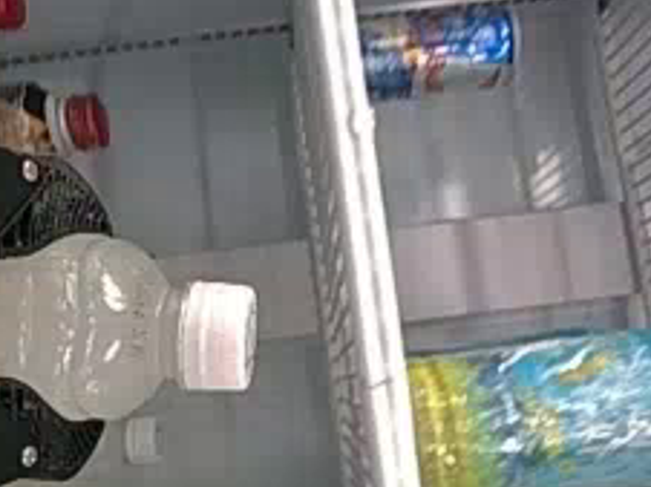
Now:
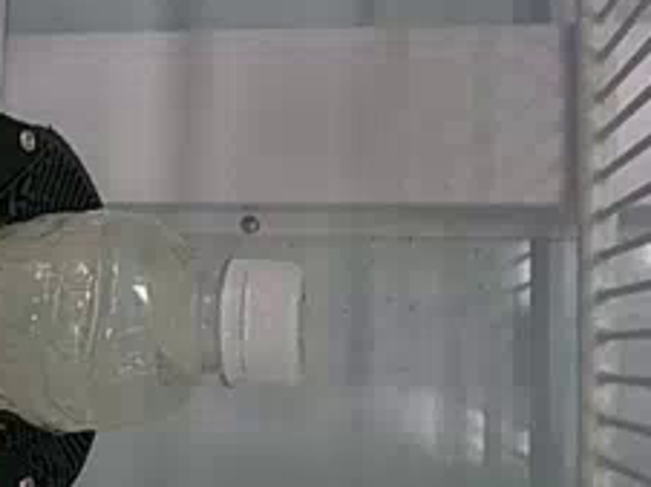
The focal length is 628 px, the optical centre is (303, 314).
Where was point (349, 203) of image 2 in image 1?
hidden
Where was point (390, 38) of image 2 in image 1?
[220, 256]
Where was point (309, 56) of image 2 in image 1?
[180, 269]
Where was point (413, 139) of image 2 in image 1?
hidden
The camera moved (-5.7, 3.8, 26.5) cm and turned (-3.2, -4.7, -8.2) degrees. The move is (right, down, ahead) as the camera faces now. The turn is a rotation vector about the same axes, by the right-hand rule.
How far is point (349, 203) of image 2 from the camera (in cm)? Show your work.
Match in image 1: hidden, so can't triangulate
Depth by eye ≈ 28.6 cm
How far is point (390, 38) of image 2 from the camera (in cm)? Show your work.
Match in image 1: (220, 256)
Lens distortion: small
Corrected for the turn = (220, 256) rotated by (3.2, 4.7, 8.2) degrees = (283, 213)
Parallax in y = 213 - 38 = 175 px
Pixels from centre = 213 - 314 = -101 px
Depth = (focal length * move down - pixels from centre * move ahead) / parallax = (628 * 3.8 - (-101) * 26.5) / 175 = (2386.4 - (-2676.5)) / 175 = 5062.9 / 175 = 28.9 cm
